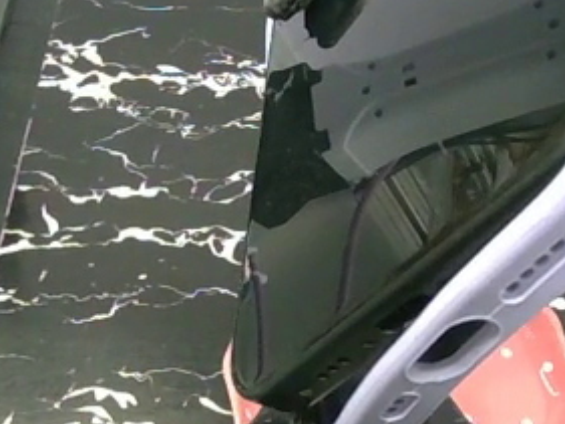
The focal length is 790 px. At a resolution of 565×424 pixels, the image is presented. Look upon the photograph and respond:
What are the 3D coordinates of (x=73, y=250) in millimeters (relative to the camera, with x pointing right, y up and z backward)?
(-119, -23, -469)

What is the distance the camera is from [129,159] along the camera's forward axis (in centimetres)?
51.6

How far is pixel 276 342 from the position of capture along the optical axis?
4.12 inches

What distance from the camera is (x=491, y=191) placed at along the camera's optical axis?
0.232ft

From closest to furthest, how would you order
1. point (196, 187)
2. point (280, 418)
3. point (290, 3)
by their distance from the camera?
point (280, 418) → point (290, 3) → point (196, 187)

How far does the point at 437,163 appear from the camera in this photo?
3.24 inches

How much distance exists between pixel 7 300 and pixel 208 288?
10.8 cm

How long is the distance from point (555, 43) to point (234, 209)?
433 millimetres

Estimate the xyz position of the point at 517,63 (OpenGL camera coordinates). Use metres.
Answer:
(0.022, 0.014, -0.073)

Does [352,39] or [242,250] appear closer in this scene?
[352,39]

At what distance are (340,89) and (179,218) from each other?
38.2cm

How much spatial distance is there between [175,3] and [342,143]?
1.773 ft

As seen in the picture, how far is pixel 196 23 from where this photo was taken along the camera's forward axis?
0.609 m

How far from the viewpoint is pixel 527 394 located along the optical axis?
41.9 cm

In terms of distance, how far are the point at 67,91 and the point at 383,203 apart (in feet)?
1.611

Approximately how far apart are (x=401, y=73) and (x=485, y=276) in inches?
1.35

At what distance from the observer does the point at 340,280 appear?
0.093m

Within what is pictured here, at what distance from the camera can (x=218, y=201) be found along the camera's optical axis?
0.500 m

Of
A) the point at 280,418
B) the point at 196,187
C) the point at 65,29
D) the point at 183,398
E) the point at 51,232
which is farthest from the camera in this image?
the point at 65,29

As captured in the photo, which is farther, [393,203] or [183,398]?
[183,398]

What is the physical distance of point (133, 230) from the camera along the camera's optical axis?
1.578 feet

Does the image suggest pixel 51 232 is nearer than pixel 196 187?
Yes

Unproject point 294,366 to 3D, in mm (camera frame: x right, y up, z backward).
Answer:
(2, -19, -96)
